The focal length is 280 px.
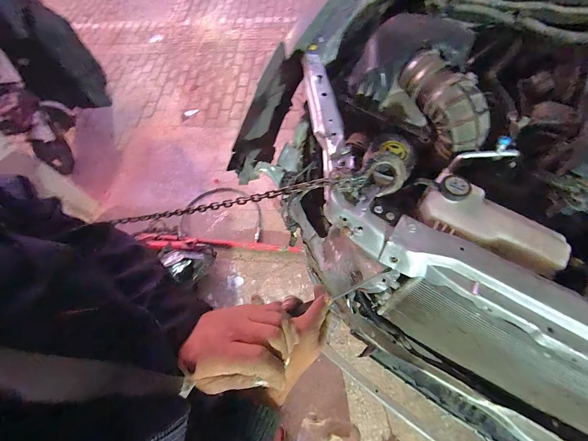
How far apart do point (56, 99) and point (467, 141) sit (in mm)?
2670

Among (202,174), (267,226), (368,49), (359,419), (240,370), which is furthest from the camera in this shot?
(202,174)

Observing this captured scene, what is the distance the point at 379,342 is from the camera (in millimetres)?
774

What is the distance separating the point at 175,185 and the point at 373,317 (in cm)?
164.7

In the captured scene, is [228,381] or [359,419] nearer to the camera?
[228,381]

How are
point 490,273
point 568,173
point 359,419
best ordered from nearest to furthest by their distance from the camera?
point 490,273, point 568,173, point 359,419

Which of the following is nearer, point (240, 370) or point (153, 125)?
point (240, 370)

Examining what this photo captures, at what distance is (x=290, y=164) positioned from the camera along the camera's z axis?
2.604ft

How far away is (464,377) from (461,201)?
0.520 meters

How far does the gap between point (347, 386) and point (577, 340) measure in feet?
3.411

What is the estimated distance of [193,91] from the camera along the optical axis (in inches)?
99.65

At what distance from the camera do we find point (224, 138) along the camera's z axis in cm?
209.7

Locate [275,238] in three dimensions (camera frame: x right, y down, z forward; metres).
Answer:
(-0.106, 0.099, 1.558)

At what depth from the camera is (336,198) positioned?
0.496 m

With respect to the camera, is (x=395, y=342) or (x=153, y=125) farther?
(x=153, y=125)

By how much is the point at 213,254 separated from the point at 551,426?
136.7cm

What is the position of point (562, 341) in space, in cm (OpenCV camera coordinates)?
(36.9, 16.7, 38.0)

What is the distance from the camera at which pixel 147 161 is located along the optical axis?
2.139m

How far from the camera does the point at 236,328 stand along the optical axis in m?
0.292

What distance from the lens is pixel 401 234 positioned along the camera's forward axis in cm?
45.5

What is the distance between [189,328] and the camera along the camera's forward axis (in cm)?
32.0

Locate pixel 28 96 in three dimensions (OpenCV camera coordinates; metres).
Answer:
(-1.680, -0.786, 1.743)

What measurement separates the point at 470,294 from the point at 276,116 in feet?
2.608
